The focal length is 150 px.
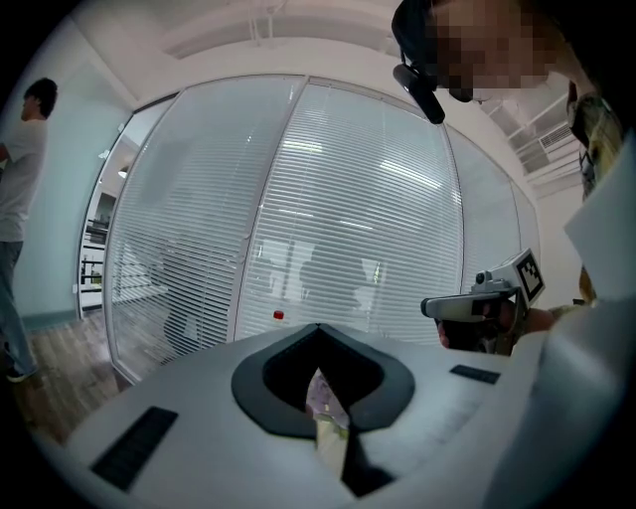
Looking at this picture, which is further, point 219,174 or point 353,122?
point 353,122

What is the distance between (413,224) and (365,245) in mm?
272

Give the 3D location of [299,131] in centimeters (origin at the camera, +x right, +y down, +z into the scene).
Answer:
(-8.3, -59.0, 61.3)

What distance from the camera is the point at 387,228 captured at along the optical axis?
0.601 meters

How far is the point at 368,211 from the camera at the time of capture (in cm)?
60.1

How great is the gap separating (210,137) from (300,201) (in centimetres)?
64.0

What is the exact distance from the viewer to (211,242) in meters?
0.540

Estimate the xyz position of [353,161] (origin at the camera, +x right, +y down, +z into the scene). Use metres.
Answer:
(0.168, -0.419, 0.617)

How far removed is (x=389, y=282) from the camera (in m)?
0.583

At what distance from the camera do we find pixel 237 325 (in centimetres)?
52.1

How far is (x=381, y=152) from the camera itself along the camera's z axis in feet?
2.079

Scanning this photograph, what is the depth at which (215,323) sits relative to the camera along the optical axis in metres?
0.514

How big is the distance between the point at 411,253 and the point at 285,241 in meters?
0.546

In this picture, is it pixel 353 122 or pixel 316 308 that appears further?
pixel 353 122

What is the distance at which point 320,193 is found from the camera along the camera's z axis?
593mm

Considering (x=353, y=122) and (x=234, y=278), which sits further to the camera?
(x=353, y=122)

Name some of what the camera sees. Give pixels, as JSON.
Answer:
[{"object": "point", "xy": [318, 328]}, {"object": "person", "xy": [18, 189]}]

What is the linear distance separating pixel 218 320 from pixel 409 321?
2.701ft
